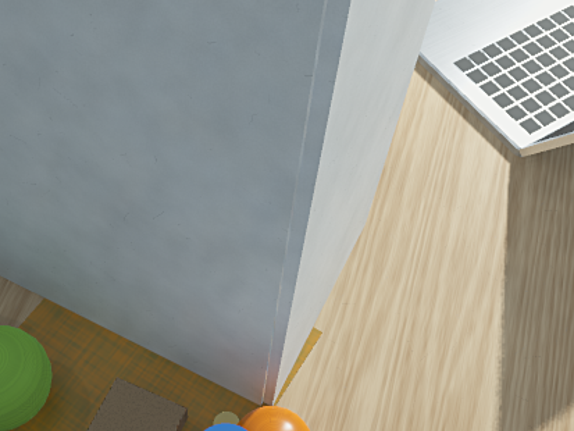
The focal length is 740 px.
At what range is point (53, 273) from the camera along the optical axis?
0.55m

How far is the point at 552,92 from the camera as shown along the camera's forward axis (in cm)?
76.7

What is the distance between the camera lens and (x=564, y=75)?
0.78 m

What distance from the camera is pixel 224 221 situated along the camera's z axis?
384mm

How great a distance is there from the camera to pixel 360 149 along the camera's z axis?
0.43 m

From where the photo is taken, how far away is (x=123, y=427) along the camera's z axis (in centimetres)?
52.6

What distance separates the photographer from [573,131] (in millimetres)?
671

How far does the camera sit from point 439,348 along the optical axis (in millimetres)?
612

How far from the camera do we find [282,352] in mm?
484
